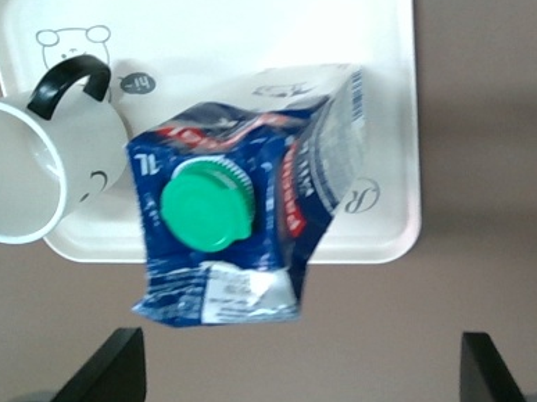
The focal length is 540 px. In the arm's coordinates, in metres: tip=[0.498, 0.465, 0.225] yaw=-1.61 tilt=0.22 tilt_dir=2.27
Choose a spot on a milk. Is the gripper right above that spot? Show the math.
Milk: pixel (236, 212)
Going straight down, the gripper lands at: (375, 153)
Gap right in the picture ≈ -0.029 m
Gap up in the picture ≈ 0.033 m (measured in the arm's xy plane; from this camera angle, the point appears below the landing spot)
Picture right, in the arm's axes = (cos(yaw), sin(yaw)) = (cos(-1.61), sin(-1.61)) = (-0.039, -0.999)
Picture up, in the arm's axes = (-sin(yaw), cos(yaw)) = (0.999, -0.039)
Move = gap right × picture right + gap up × picture up = -0.029 × (-0.039, -0.999) + 0.033 × (0.999, -0.039) = (0.034, 0.028) m
New position = tip + move = (0.498, 0.465) + (0.034, 0.028) = (0.532, 0.493) m
Length of the move = √(0.034² + 0.028²) = 0.044 m
Lined up (within 0.02 m)? 0.044 ≥ 0.02, so no
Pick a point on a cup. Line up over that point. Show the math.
Cup: pixel (14, 165)
Going straight down, the gripper lands at: (375, 153)
Gap right in the picture ≈ -0.258 m
Gap up in the picture ≈ -0.006 m
Picture right, in the arm's axes = (cos(yaw), sin(yaw)) = (cos(-1.61), sin(-1.61)) = (-0.039, -0.999)
Picture up, in the arm's axes = (-sin(yaw), cos(yaw)) = (0.999, -0.039)
Move = gap right × picture right + gap up × picture up = -0.258 × (-0.039, -0.999) + (-0.006) × (0.999, -0.039) = (0.004, 0.258) m
New position = tip + move = (0.498, 0.465) + (0.004, 0.258) = (0.502, 0.723) m
Length of the move = √(0.004² + 0.258²) = 0.258 m
Already lined up (within 0.02 m)? 0.258 ≥ 0.02, so no
